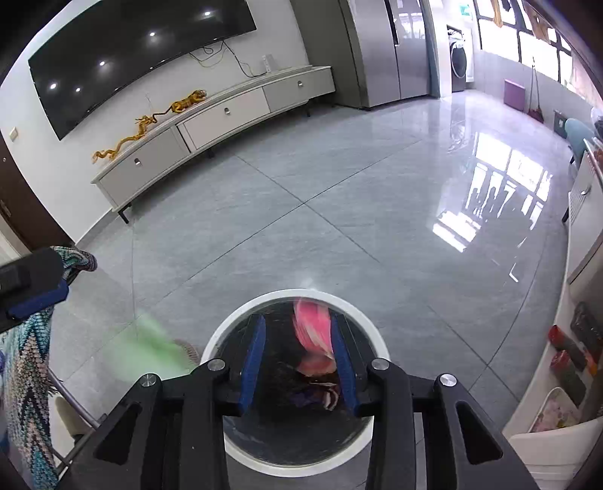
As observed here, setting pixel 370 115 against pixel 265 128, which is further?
pixel 265 128

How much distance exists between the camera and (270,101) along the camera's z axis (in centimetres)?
130.0

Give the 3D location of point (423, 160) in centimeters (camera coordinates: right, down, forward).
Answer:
(59.3, -48.2, 90.3)

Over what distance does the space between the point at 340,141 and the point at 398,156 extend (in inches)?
14.15

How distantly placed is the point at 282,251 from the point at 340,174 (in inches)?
18.17

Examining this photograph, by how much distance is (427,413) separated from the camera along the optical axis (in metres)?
0.067

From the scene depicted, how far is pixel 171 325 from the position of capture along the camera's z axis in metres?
0.672

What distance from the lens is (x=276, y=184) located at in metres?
1.005

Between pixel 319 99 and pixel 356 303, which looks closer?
pixel 356 303

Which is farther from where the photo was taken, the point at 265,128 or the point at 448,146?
the point at 265,128

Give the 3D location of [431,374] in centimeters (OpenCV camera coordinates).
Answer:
(30.6, 25.7, 42.3)

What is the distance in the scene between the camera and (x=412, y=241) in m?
0.653

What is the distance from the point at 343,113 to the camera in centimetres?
146.5

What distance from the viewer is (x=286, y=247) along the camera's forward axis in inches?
29.85

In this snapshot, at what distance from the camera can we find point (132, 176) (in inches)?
43.31

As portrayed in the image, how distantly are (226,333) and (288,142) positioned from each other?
4.224 ft

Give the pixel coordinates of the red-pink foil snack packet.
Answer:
[315, 341]

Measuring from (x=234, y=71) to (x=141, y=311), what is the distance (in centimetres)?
166.2
